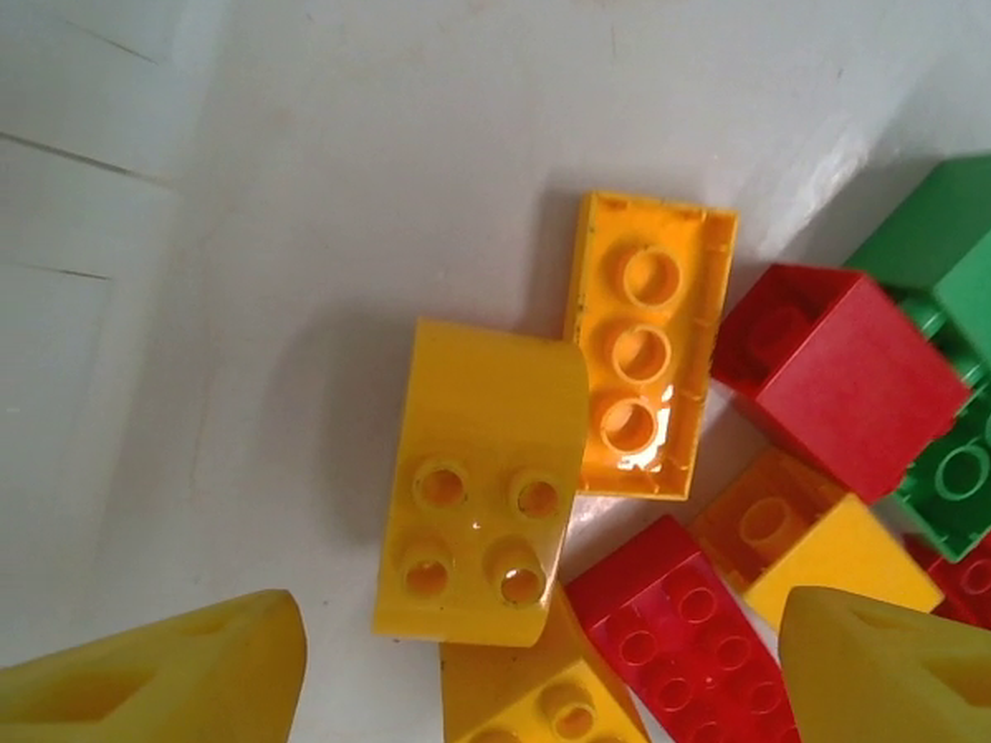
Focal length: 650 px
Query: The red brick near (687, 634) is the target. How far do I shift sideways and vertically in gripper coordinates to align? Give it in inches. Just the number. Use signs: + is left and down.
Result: [-1.3, 1.7]
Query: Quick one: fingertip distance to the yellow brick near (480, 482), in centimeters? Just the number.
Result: 2.6
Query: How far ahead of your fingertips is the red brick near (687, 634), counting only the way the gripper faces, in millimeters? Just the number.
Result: 38
